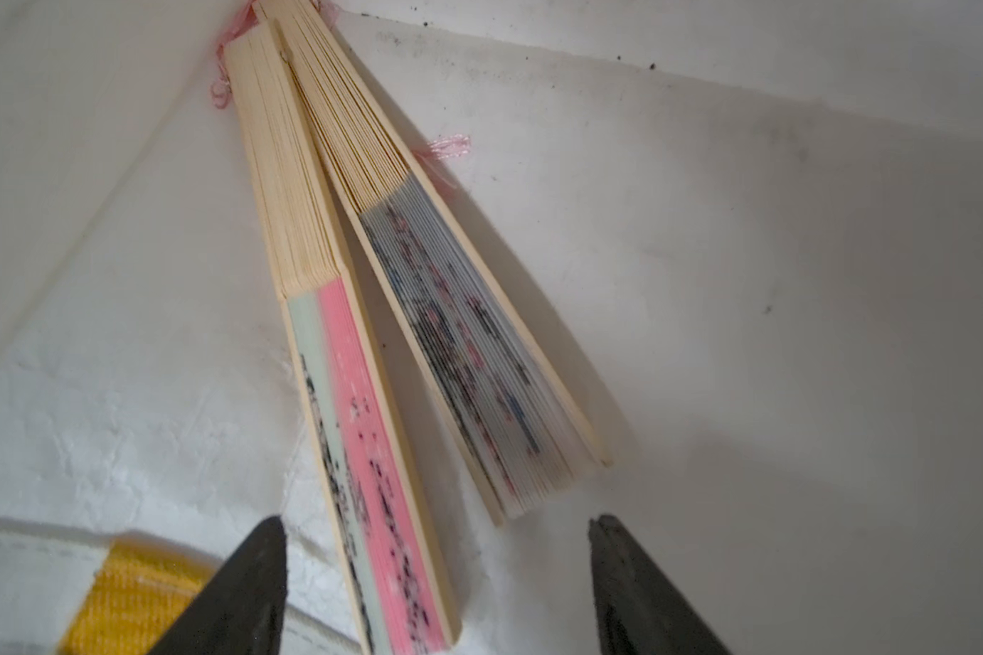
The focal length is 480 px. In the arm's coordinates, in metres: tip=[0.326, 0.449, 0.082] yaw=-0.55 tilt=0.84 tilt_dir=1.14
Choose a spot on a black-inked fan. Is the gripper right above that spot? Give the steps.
Black-inked fan: pixel (469, 345)
Where the gripper would land: (470, 516)
Offset right in the image ≈ 0.001 m
Offset up in the image ≈ 0.048 m
Image right, in the arm's axes = (cos(yaw), sin(yaw)) = (cos(-0.55), sin(-0.55)) = (0.853, -0.523)
Image up, in the arm's axes = (-sin(yaw), cos(yaw)) = (0.523, 0.853)
Move = offset right × image right + offset up × image up = 0.001 × (0.853, -0.523) + 0.048 × (0.523, 0.853) = (0.026, 0.040) m
Goal = tip + move = (0.326, 0.449) + (0.026, 0.040) = (0.352, 0.489) m
Length of the move = √(0.026² + 0.040²) = 0.048 m
Lined up (within 0.02 m)? 0.048 ≥ 0.02, so no
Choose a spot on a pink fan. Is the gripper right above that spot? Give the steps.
Pink fan: pixel (357, 435)
Where the gripper would land: (470, 516)
Offset right in the image ≈ -0.036 m
Offset up in the image ≈ 0.022 m
Image right, in the arm's axes = (cos(yaw), sin(yaw)) = (cos(-0.55), sin(-0.55)) = (0.853, -0.523)
Image up, in the arm's axes = (-sin(yaw), cos(yaw)) = (0.523, 0.853)
Move = offset right × image right + offset up × image up = -0.036 × (0.853, -0.523) + 0.022 × (0.523, 0.853) = (-0.019, 0.038) m
Goal = tip + move = (0.326, 0.449) + (-0.019, 0.038) = (0.307, 0.487) m
Length of the move = √((-0.019)² + 0.038²) = 0.042 m
Lined up (within 0.02 m)? 0.042 ≥ 0.02, so no
